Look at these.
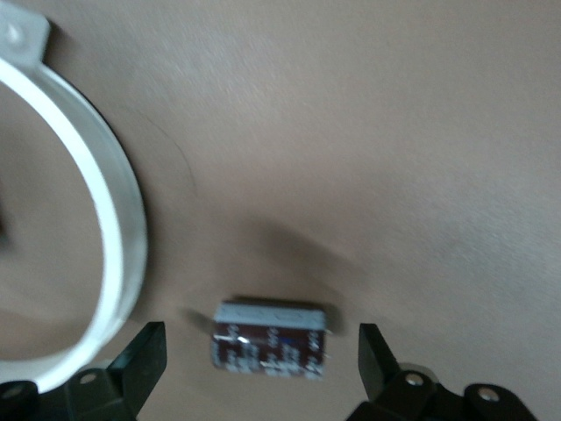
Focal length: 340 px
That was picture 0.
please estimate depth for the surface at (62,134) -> Approx. 5.0 in.
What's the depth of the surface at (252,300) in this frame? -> Approx. 6.3 in.
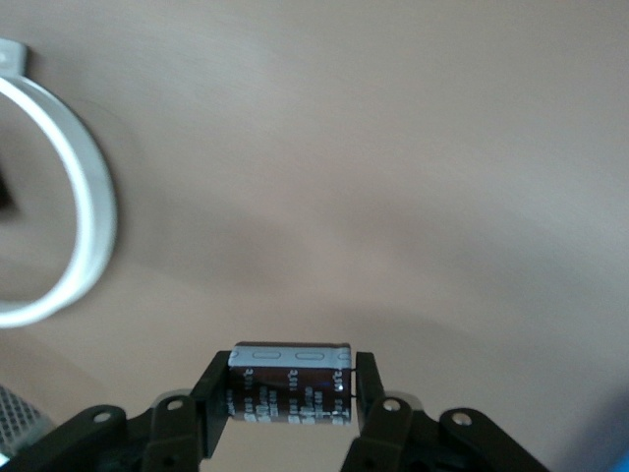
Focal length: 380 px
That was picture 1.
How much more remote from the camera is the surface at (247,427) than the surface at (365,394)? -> Approx. 5.8 in.
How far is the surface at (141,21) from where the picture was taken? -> Approx. 8.4 in.
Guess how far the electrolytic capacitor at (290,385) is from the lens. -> Approx. 5.5 in.
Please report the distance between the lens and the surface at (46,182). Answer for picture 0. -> Approx. 6.1 in.
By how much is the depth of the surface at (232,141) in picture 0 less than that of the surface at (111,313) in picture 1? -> 4.5 in.
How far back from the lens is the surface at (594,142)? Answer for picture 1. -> Approx. 8.3 in.
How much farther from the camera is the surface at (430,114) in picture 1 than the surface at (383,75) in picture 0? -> 3.0 in.
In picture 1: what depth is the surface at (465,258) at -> Approx. 9.1 in.
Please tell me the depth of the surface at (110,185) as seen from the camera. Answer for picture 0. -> Approx. 5.2 in.
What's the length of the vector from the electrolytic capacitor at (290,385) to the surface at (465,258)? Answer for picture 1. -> Approx. 5.6 in.
